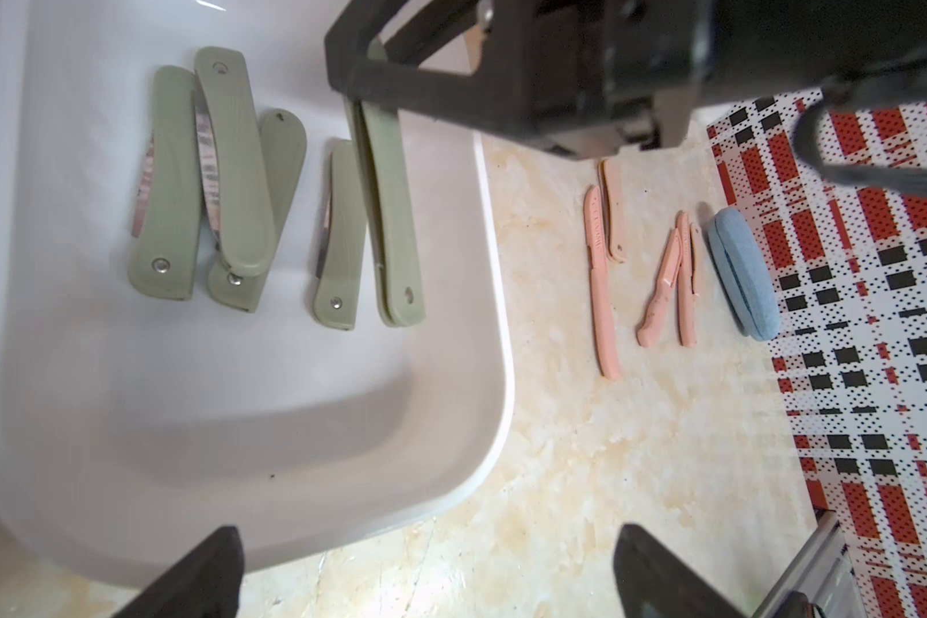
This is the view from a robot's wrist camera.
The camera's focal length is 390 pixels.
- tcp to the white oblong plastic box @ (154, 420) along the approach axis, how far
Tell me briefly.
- Close to 0.057 m.
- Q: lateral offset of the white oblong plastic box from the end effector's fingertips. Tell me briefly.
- 0.105 m to the left, roughly.
